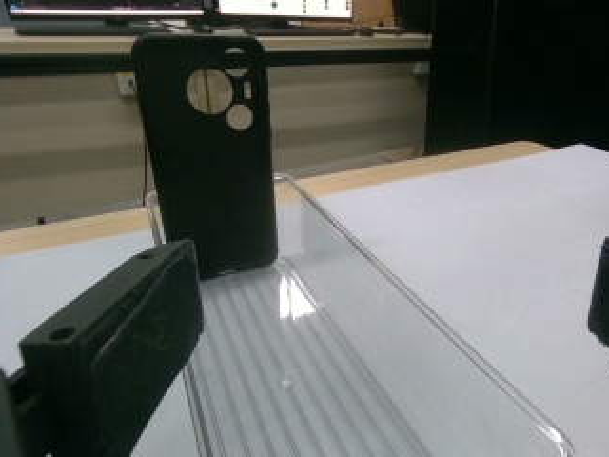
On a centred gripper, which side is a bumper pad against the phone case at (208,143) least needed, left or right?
right
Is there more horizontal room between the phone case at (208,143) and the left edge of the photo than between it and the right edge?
no
